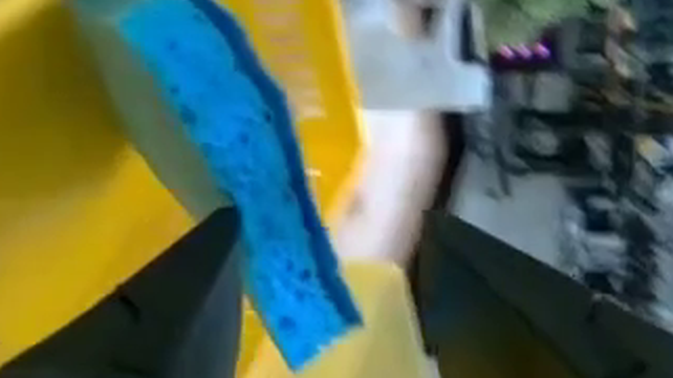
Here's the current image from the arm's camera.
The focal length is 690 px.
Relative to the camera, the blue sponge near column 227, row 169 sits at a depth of 12.1 cm.
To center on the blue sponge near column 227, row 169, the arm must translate left.
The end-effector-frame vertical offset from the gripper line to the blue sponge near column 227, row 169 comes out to 0.5 cm up.
